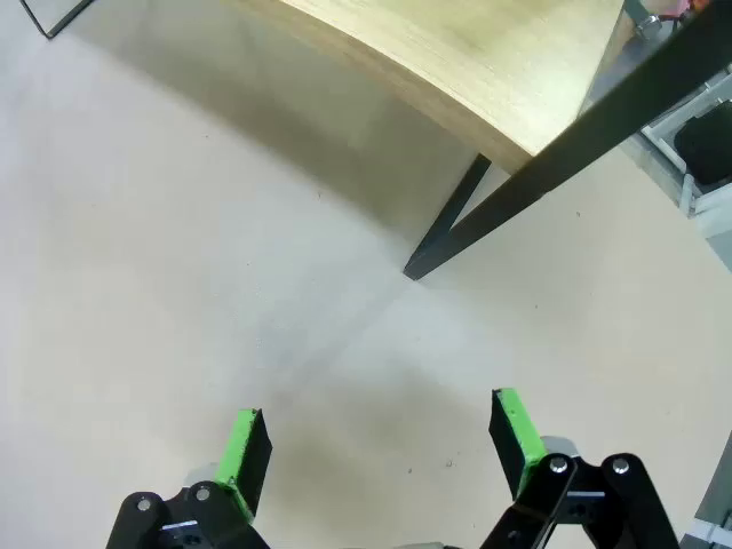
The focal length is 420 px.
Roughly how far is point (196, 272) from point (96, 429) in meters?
0.133

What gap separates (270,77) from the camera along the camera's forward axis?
270mm

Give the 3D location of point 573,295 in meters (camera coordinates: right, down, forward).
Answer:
(0.138, 0.005, 0.246)

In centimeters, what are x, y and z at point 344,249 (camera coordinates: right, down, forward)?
(-0.9, -2.3, 24.9)

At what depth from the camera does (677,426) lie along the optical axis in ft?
0.752

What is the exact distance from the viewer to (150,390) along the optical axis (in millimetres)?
239

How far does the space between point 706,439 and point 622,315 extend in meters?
0.134

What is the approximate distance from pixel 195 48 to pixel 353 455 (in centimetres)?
31.9

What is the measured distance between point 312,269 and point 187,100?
0.535ft

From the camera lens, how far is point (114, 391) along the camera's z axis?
0.239 metres

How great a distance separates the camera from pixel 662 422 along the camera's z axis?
0.757ft

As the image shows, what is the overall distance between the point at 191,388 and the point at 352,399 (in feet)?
0.328

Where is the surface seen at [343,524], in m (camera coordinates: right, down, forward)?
(-0.010, 0.143, 0.224)

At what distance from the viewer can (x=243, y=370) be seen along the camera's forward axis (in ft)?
0.786

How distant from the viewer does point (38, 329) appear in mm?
248

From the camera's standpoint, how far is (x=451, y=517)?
0.223 meters

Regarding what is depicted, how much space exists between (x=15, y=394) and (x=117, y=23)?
0.339m

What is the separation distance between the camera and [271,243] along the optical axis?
0.823ft
